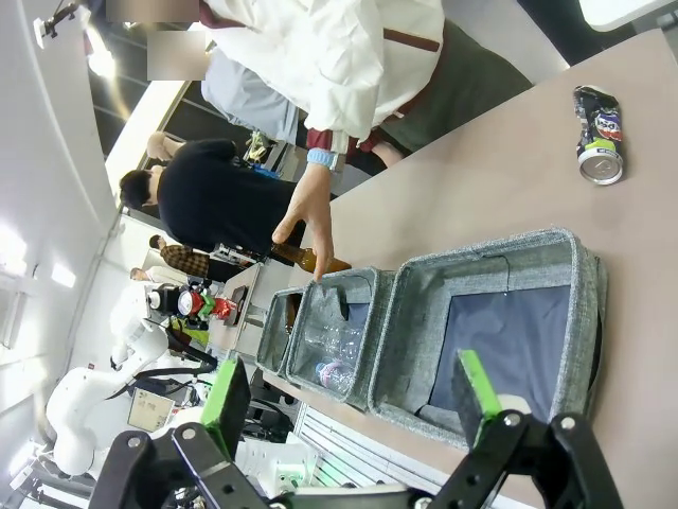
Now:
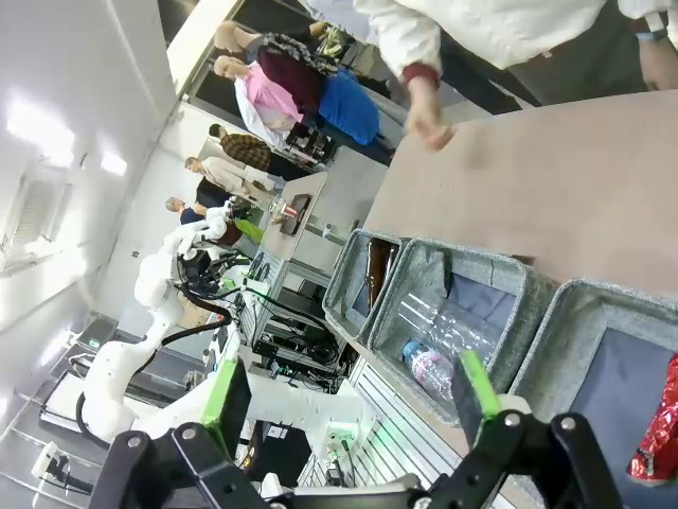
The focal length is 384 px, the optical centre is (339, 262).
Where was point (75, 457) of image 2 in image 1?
out of view
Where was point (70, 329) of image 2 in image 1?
[34, 440]
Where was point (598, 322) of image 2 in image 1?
[444, 295]
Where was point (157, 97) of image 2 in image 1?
[99, 210]
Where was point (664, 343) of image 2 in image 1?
[494, 288]
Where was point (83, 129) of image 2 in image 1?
[33, 239]
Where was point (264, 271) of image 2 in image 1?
[213, 365]
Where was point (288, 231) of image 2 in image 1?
[230, 323]
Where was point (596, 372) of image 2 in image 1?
[450, 331]
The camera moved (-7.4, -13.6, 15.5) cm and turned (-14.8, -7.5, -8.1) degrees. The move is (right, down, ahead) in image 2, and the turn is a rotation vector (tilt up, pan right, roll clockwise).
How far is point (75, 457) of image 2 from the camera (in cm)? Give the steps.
Same point in image 1: out of view, so can't triangulate
Depth by eye: about 233.5 cm
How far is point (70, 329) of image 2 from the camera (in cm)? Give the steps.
Same point in image 1: (34, 440)
Lens distortion: too large to triangulate
Depth by eye: about 386.2 cm
